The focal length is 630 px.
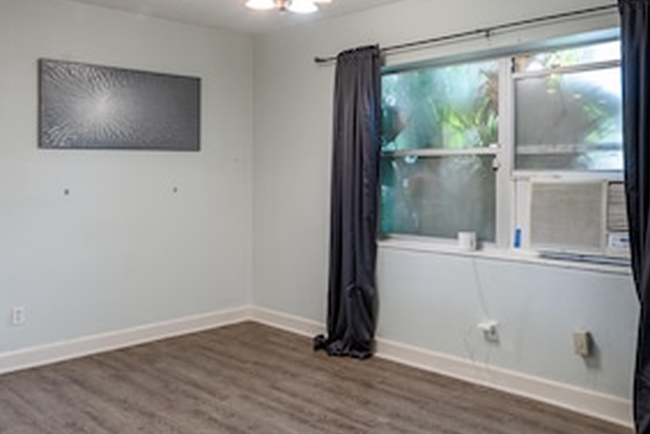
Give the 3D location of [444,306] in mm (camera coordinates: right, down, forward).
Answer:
(787, 565, 4007)

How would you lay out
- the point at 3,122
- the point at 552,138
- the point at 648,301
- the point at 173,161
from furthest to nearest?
the point at 173,161 > the point at 3,122 > the point at 552,138 > the point at 648,301

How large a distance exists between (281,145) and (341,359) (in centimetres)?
179

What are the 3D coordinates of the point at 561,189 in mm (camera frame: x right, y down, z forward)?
(1343, -160, 3385)

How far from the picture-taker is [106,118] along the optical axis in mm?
4644

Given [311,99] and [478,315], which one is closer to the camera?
[478,315]

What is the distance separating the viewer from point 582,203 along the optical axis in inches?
130

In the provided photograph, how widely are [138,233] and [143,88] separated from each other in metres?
1.08

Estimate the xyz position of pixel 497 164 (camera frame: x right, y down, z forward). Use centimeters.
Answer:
(107, -33, 374)

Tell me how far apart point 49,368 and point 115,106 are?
1.81 meters

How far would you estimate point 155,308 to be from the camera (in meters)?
5.00

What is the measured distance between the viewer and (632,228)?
287cm

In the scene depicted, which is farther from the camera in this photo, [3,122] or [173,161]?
[173,161]

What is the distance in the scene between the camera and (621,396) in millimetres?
3120

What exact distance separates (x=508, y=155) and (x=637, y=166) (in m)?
0.92

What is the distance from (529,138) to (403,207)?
1125 millimetres

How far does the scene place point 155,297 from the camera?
5.01 metres

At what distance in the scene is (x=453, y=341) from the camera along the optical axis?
13.0ft

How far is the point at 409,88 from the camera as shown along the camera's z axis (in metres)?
4.32

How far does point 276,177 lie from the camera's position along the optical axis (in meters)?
5.23

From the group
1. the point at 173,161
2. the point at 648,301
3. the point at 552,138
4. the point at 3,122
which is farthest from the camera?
the point at 173,161

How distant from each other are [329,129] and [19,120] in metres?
2.05

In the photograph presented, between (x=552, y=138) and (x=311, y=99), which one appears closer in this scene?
(x=552, y=138)
